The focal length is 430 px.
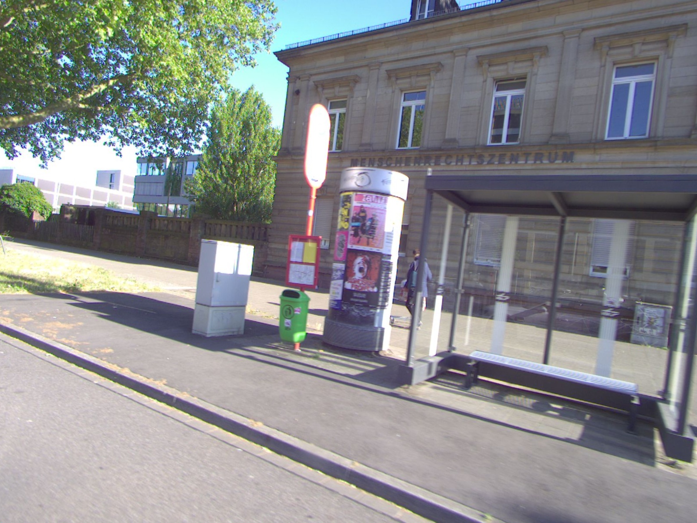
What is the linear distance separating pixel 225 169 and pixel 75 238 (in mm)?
13504

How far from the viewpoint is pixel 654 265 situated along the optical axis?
37.9 feet

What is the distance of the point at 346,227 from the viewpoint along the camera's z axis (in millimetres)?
6795

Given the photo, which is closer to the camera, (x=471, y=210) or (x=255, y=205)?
(x=471, y=210)

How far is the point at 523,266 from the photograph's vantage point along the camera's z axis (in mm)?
13340

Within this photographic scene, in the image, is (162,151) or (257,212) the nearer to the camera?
(162,151)

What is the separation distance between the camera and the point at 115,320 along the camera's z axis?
731 cm

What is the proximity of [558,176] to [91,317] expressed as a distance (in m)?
7.37

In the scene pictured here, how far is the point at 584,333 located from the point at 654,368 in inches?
158

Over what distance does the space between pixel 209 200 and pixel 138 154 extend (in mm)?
12216

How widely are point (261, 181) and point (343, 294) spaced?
3622 centimetres

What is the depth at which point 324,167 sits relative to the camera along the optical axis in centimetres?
662

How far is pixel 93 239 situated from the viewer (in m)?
27.1

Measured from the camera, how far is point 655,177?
381cm

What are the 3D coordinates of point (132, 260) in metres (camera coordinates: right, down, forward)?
(-11.28, -0.05, 22.57)

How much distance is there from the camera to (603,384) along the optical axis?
4.69 meters

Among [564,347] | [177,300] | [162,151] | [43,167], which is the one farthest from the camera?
[43,167]

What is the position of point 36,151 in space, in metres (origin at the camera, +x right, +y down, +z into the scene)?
(-19.70, -6.67, 27.57)

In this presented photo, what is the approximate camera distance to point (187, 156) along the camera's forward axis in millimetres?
22918

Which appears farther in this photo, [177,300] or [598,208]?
[177,300]

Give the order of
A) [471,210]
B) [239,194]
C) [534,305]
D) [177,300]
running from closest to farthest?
[471,210] → [177,300] → [534,305] → [239,194]

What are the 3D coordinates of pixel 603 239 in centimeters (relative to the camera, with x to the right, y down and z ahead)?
(745, -63, 1253)

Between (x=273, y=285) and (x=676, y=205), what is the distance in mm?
13746
